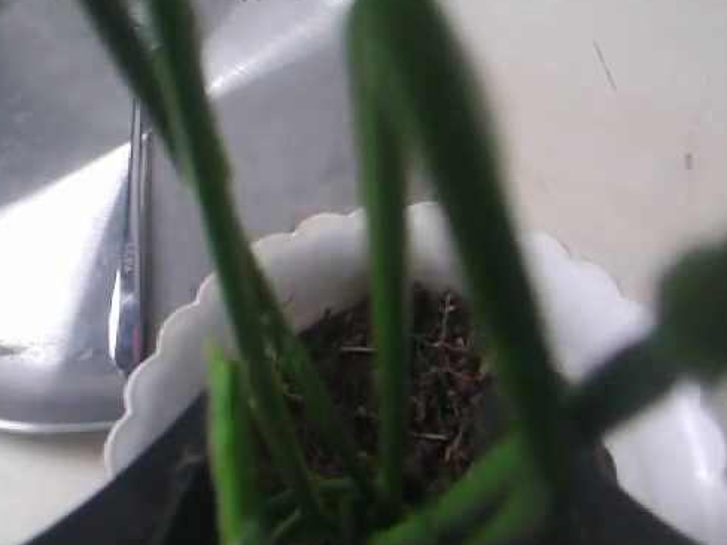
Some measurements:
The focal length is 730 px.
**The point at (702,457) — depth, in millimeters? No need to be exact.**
142

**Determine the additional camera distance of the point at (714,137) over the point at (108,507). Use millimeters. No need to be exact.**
187

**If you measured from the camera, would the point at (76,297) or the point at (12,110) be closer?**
point at (76,297)

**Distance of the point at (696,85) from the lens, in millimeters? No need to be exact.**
280

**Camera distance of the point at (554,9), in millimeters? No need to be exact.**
300

